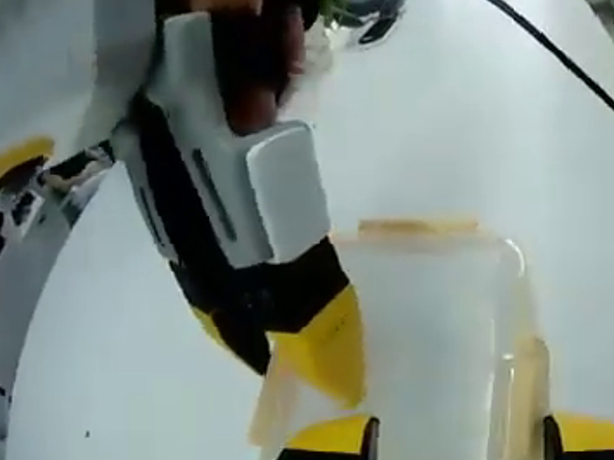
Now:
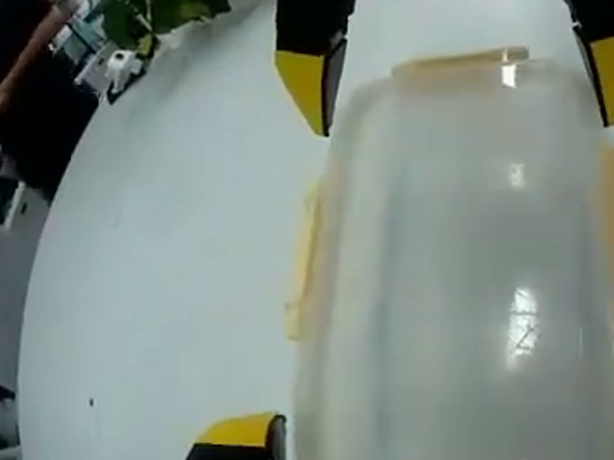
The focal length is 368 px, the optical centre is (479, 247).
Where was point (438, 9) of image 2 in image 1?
[429, 131]
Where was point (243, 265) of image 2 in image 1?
hidden
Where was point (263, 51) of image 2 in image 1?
hidden
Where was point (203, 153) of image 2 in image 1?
hidden
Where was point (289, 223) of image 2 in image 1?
hidden
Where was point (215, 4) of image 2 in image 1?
hidden
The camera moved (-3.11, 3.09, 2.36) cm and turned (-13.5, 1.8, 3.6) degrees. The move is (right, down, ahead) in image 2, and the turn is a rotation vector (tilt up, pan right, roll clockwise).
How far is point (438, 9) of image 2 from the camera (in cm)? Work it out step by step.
Match in image 1: (429, 131)
Lens distortion: too large to triangulate
Estimated depth: about 28.4 cm
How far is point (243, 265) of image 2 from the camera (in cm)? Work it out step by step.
Match in image 1: hidden, so can't triangulate
Estimated depth: about 21.5 cm
